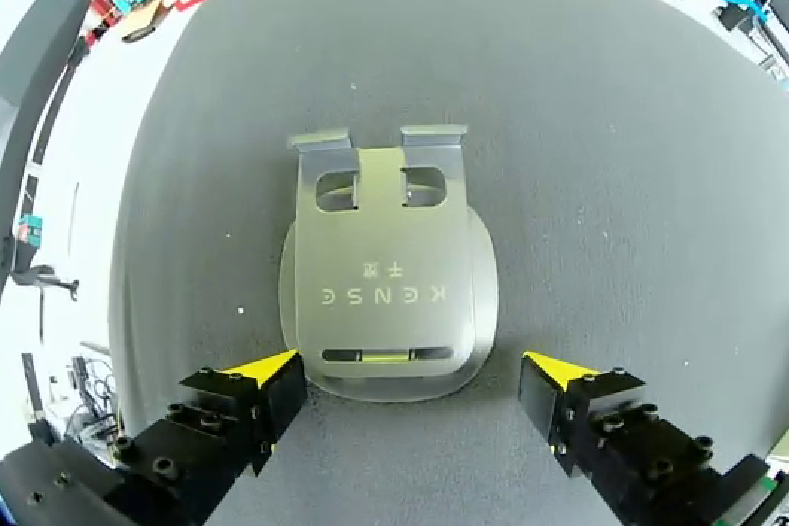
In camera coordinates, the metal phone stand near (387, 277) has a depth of 9.8 centimeters.
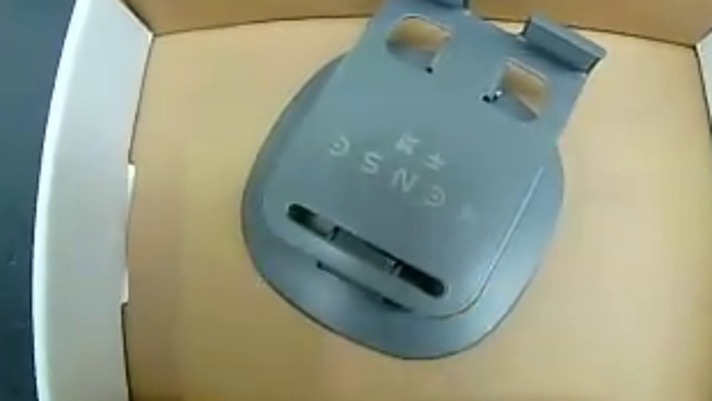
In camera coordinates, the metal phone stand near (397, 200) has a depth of 11.0 centimeters.
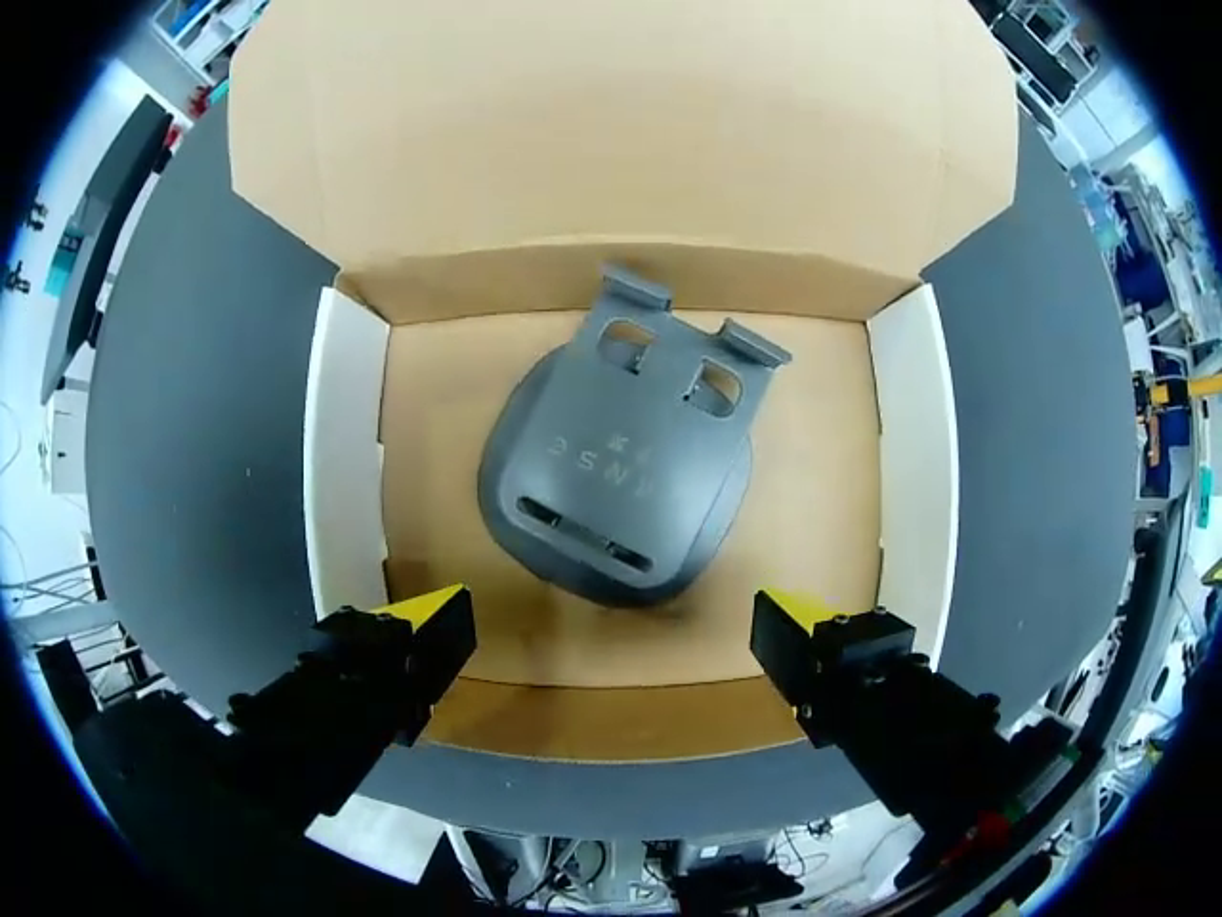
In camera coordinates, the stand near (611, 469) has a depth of 10.7 centimeters.
